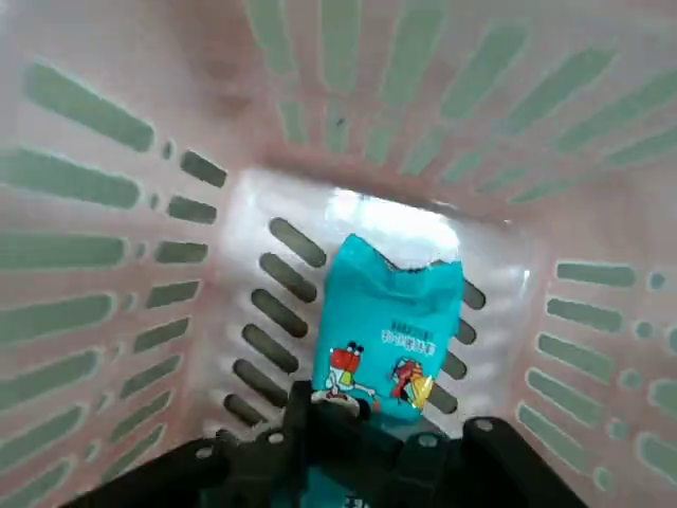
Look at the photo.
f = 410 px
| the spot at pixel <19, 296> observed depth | 9 centimeters |
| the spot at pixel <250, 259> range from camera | 20 centimeters |
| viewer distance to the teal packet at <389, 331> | 15 centimeters |
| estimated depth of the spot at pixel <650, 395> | 12 centimeters |
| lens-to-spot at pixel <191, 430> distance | 20 centimeters |
